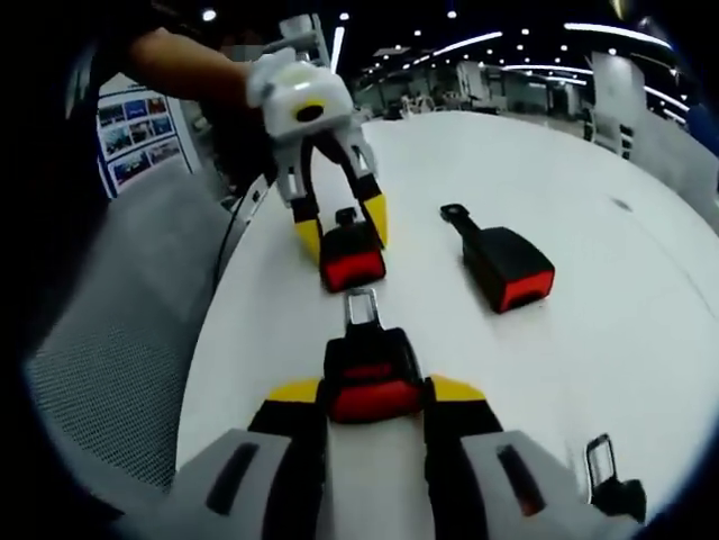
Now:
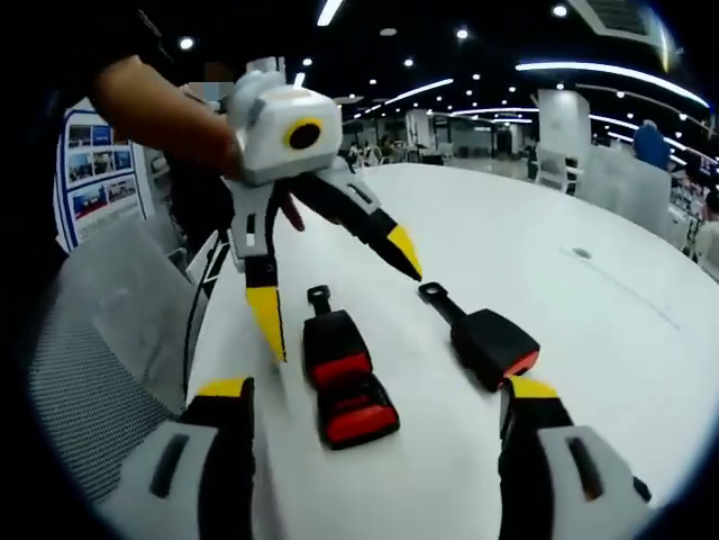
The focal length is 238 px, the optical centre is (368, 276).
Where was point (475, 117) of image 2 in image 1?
[529, 73]
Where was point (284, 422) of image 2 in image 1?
[289, 320]
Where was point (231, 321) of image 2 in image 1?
[264, 241]
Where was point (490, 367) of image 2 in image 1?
[495, 278]
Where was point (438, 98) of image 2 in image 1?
[489, 51]
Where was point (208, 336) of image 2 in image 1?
[241, 256]
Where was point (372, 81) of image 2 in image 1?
[417, 32]
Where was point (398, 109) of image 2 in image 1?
[448, 60]
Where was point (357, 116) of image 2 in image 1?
[406, 67]
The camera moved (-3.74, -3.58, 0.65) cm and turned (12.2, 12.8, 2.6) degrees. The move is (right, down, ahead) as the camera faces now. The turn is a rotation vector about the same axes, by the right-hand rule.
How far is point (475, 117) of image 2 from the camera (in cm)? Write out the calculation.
In image 1: (529, 73)
Lens distortion: too large to triangulate
Depth by eye ≈ 491.4 cm
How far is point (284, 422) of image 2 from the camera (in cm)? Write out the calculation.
In image 1: (289, 320)
Lens distortion: too large to triangulate
Depth by eye ≈ 15.2 cm
